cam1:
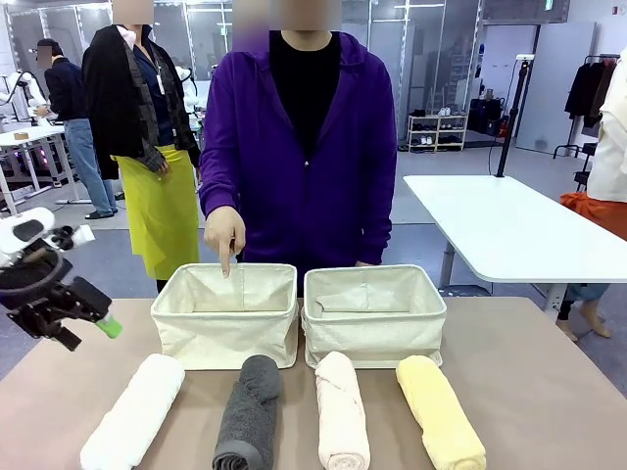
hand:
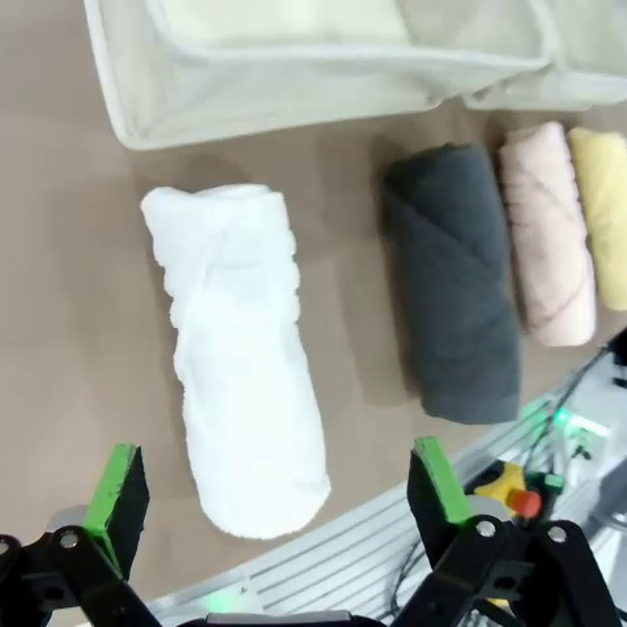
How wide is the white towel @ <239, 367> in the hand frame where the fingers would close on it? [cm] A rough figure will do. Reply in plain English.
Maybe 7 cm.

